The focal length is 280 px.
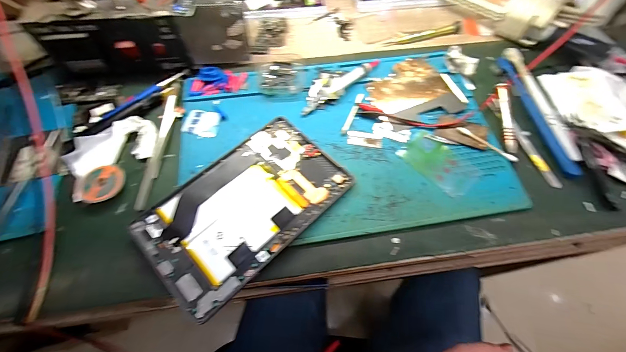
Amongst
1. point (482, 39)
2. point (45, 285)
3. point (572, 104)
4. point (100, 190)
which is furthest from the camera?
point (482, 39)

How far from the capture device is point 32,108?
10.61 inches

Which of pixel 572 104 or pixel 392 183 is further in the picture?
pixel 572 104

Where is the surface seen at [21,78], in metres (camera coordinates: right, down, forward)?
(-0.277, -0.093, 0.266)

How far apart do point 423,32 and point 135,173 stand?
449 mm

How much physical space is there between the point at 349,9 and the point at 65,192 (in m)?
0.468

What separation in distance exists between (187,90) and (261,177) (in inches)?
6.66

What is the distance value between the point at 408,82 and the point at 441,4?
0.194 metres

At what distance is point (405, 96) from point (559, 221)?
223 millimetres

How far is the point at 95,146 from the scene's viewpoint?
13.20 inches

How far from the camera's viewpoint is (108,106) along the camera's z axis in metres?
0.356

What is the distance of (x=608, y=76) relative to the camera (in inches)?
14.93

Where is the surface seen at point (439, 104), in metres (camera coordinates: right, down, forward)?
(0.166, -0.094, 0.365)

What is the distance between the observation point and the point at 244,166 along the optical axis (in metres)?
0.318

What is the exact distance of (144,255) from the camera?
0.272 m

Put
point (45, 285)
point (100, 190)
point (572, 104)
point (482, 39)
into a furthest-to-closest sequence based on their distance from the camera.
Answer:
point (482, 39) → point (572, 104) → point (100, 190) → point (45, 285)

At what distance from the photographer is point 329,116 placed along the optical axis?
0.357 meters

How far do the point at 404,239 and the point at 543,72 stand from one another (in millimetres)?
337

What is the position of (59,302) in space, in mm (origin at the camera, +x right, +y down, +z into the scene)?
(-235, 117, 259)

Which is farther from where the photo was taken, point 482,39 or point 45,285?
point 482,39

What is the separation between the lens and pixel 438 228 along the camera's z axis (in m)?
0.294

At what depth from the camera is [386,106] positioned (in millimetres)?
364
